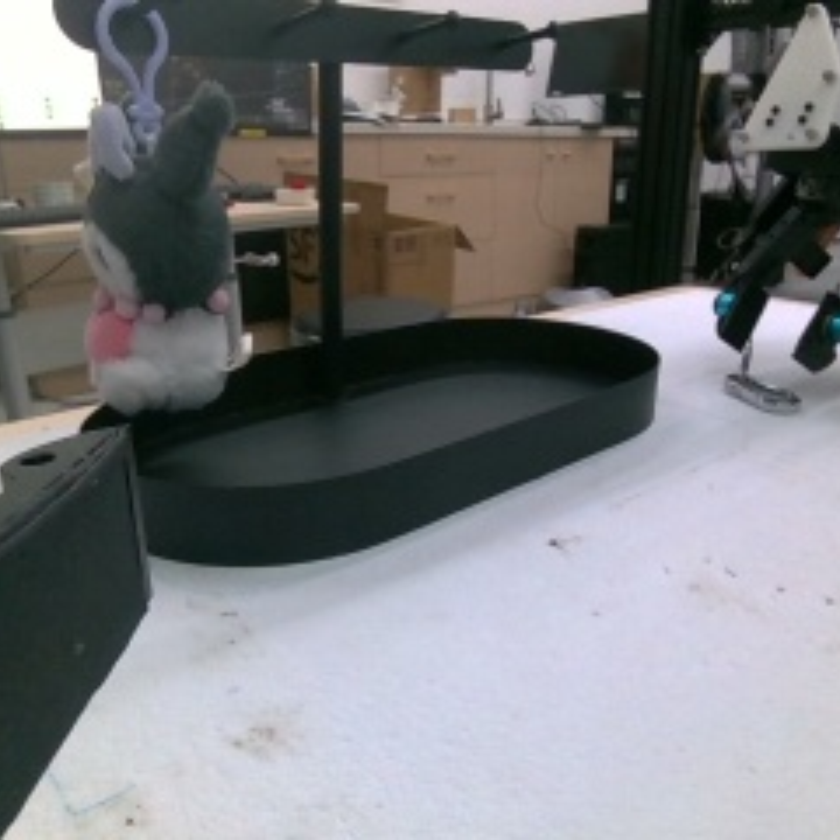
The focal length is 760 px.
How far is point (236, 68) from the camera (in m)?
1.846
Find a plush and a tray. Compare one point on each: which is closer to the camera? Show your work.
Plush: pixel (155, 239), depth ≈ 29.0 cm
Tray: pixel (351, 442), depth ≈ 36.5 cm
Comparison: 29.0 < 36.5
Answer: plush
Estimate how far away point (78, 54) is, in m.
1.552
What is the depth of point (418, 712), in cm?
19.2
